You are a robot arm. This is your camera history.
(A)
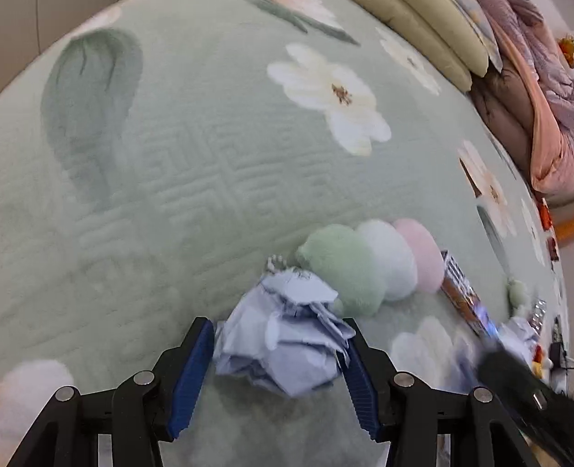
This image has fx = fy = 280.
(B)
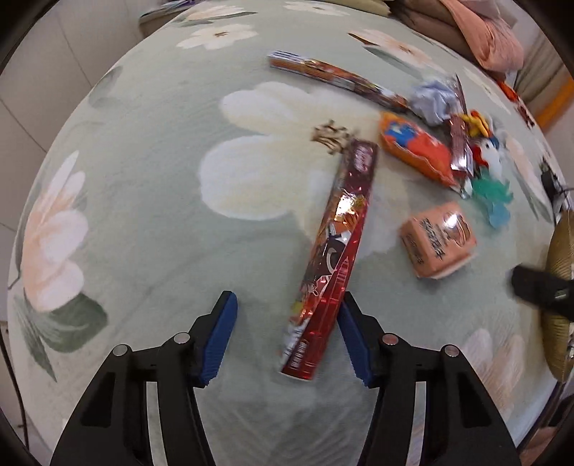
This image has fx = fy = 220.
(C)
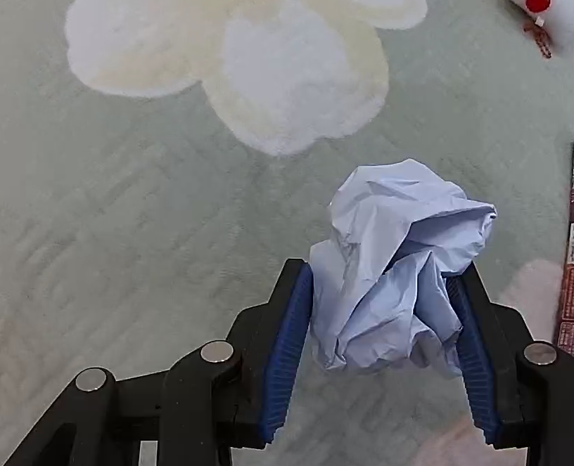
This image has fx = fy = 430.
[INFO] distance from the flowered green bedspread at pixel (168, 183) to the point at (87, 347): 3 in
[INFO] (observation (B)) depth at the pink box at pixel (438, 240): 5 in
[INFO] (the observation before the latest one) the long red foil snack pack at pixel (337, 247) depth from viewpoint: 5 in
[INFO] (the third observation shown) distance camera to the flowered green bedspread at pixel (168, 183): 6 in
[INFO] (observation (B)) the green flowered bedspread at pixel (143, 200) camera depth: 5 in
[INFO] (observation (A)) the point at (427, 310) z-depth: 7 in
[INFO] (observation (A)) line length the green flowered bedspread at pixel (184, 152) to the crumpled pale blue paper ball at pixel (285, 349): 4 in
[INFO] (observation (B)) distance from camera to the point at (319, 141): 6 in
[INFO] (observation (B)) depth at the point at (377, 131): 7 in
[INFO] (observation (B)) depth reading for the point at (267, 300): 5 in
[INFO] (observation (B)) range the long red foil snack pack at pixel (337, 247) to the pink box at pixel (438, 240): 3 in
